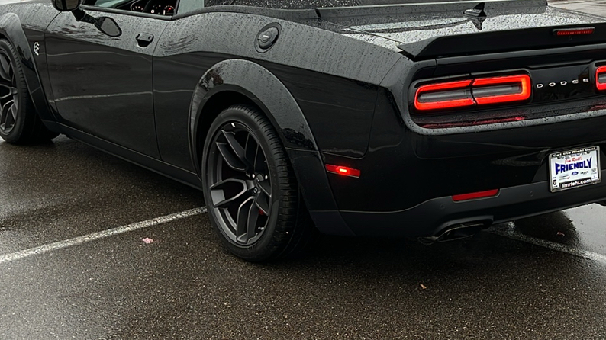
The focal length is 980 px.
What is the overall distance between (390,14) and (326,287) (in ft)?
4.41

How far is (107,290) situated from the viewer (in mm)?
4396

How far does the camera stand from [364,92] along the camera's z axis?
3.92m

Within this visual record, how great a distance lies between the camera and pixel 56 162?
661cm

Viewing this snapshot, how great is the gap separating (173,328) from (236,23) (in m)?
1.52

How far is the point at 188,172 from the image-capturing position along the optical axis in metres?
5.10

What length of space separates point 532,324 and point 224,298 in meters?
1.29

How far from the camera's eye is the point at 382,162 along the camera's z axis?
12.8 feet

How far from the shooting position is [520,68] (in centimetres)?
407

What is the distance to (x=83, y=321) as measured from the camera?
407 centimetres

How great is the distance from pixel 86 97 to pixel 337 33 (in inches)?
87.0

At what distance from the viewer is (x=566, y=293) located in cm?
434

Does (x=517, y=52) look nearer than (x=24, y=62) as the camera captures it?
Yes

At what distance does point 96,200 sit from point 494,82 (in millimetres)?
2684

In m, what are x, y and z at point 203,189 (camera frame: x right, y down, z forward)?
(-0.50, 0.10, 4.94)

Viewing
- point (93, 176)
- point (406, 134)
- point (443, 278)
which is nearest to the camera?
point (406, 134)

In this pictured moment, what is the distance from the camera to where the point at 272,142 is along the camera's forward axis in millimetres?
4329

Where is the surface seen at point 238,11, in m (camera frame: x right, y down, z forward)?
(-0.31, -0.77, 4.75)

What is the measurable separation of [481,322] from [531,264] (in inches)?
31.3

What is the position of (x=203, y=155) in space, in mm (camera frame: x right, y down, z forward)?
(-490, -71, 4868)

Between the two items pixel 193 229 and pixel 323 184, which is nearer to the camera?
pixel 323 184

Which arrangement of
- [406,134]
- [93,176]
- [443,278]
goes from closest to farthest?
1. [406,134]
2. [443,278]
3. [93,176]
